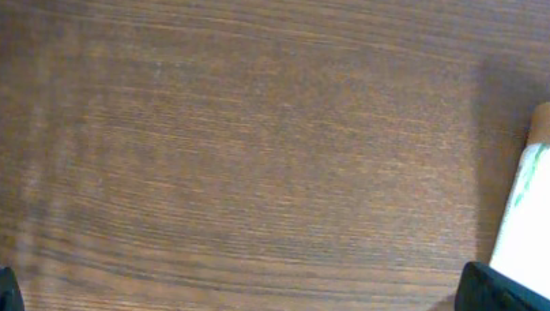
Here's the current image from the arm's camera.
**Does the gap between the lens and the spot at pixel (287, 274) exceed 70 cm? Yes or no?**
No.

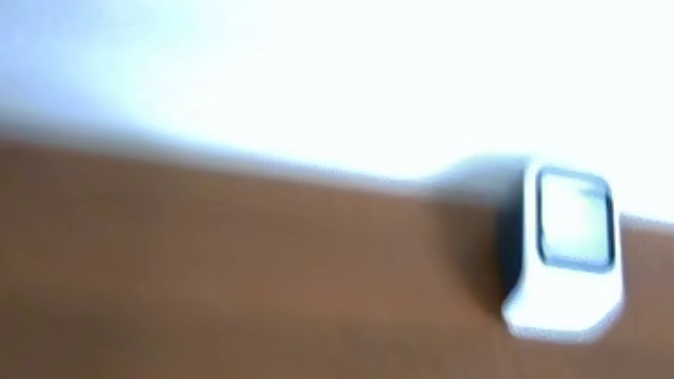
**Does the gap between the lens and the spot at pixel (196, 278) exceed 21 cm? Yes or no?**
Yes.

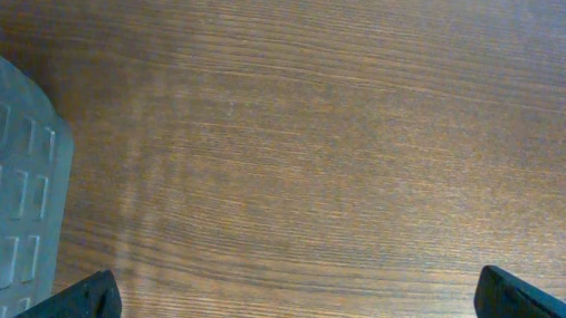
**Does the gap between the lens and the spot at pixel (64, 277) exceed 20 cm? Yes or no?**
Yes.

